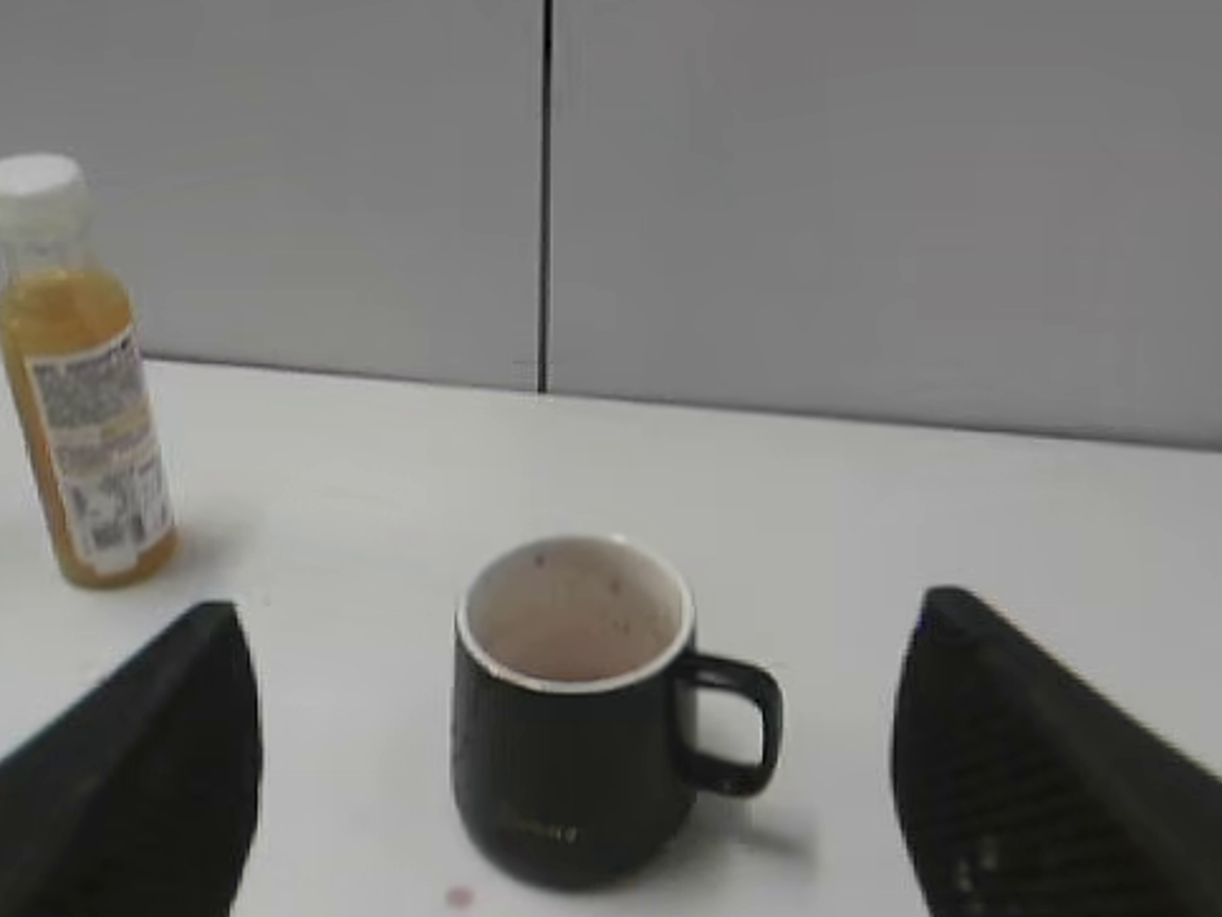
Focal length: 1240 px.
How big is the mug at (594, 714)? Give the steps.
Real size ≈ 11.3 cm
Endpoints: (496, 562), (674, 838)
Apparent size = √((674 - 496)² + (838 - 562)²) = 328 px
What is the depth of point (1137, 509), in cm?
60.6
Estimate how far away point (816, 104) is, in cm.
57.3
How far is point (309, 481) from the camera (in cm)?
61.3
